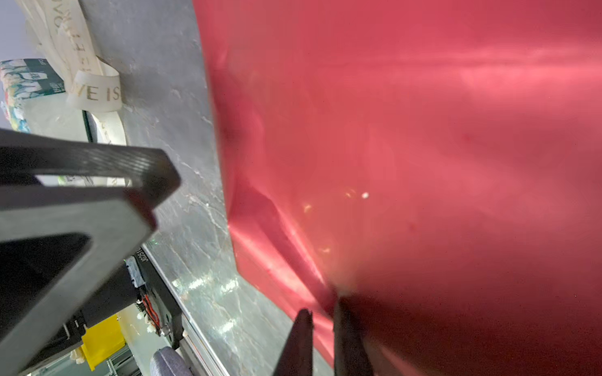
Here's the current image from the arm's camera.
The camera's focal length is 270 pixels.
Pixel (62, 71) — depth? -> 27.7 cm
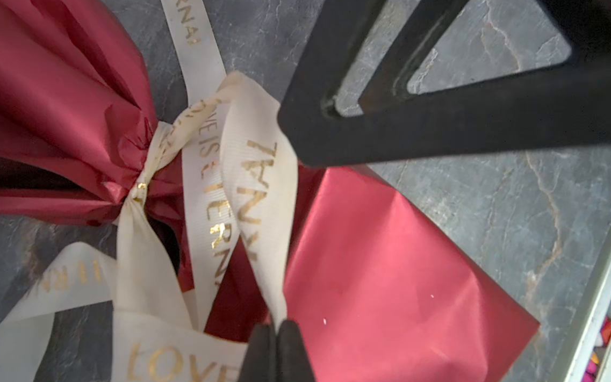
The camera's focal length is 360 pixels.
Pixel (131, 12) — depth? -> 20.8 cm
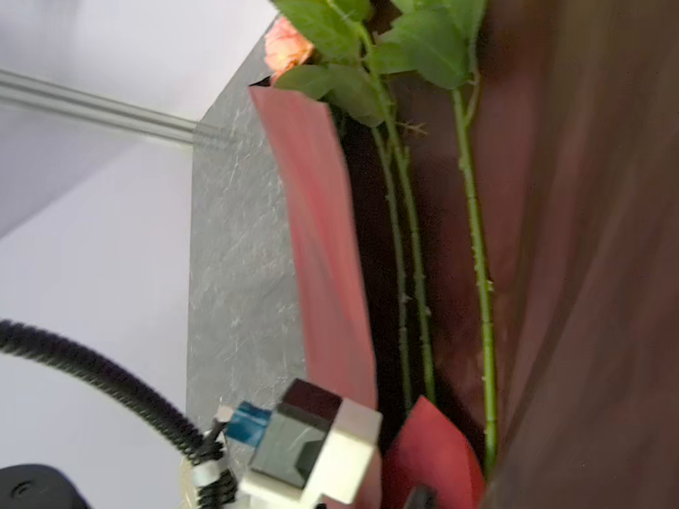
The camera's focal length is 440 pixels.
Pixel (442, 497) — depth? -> 22.1 cm
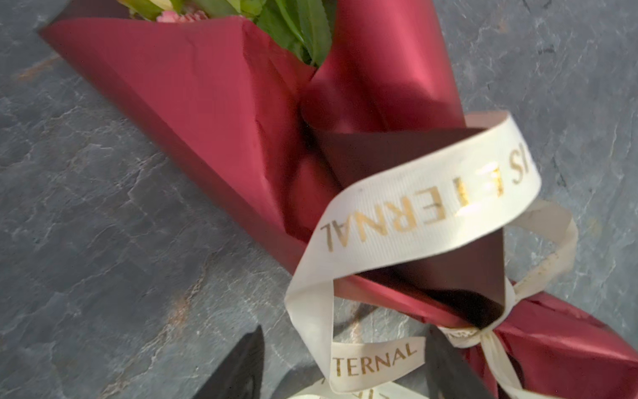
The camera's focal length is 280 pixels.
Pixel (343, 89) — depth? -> 15.0 cm
